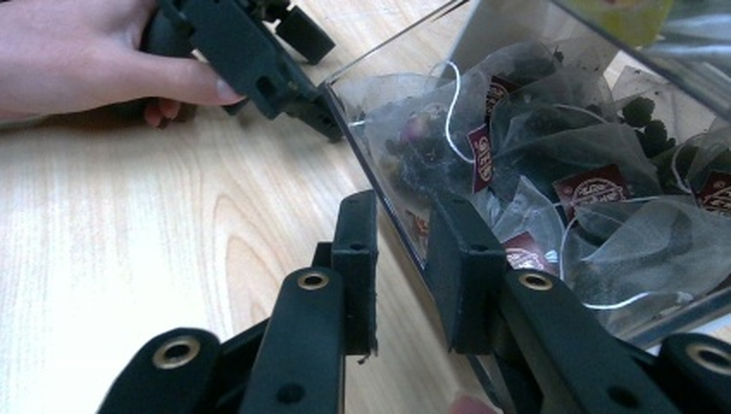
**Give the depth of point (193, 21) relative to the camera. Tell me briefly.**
Point (193, 21) sits about 6.7 in away.

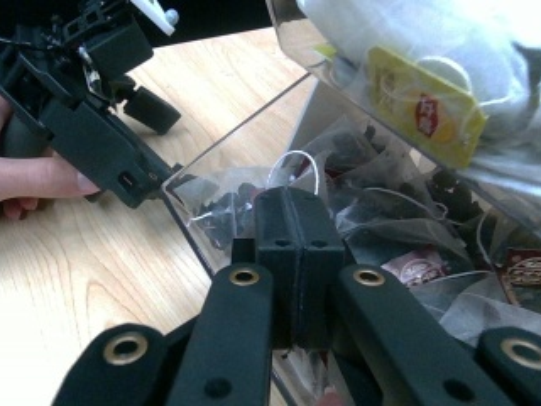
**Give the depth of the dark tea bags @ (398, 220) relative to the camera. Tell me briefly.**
The dark tea bags @ (398, 220) sits about 5.2 in away.

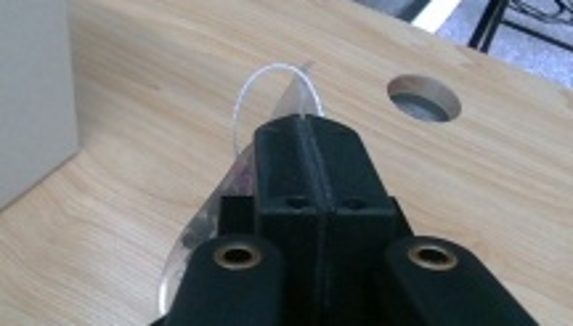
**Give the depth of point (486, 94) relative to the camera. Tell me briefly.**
Point (486, 94) sits about 15.9 in away.

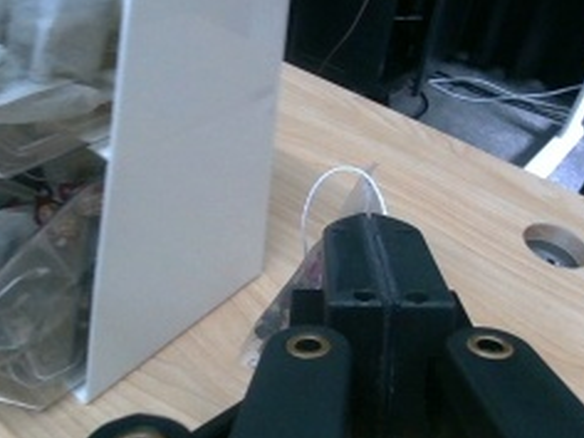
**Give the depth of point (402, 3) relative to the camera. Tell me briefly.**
Point (402, 3) sits about 63.9 in away.

